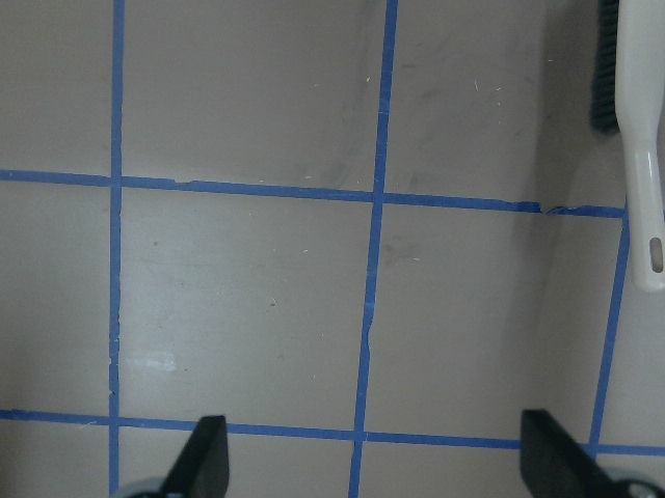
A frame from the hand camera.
distance camera the spot at (618, 397)
Measure in centimetres. No need to be exact.
Answer:
48
depth of the spot at (296, 216)
Measure in centimetres. No need to be exact.
Answer:
45
How far is the spot at (126, 351) located from the spot at (525, 172)? Measure in centimetres. No need to be exact.
Answer:
42
please estimate depth for the spot at (525, 172)
Measure in centimetres. No need to be exact.
Answer:
45
